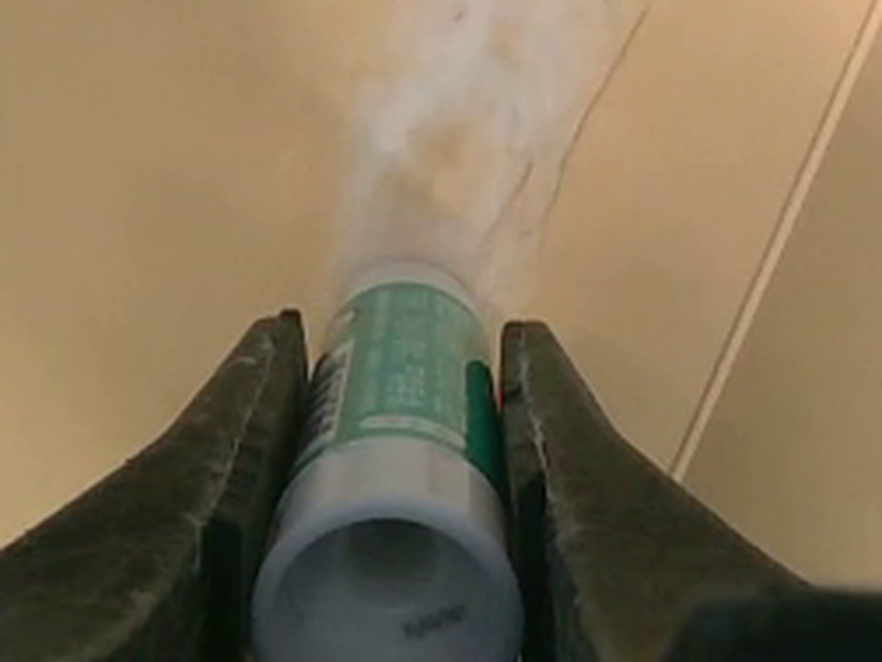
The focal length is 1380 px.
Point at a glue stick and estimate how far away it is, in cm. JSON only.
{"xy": [386, 611], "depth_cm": 10.5}
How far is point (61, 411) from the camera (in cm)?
17.5
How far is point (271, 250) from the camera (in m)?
0.17
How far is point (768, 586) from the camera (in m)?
0.08
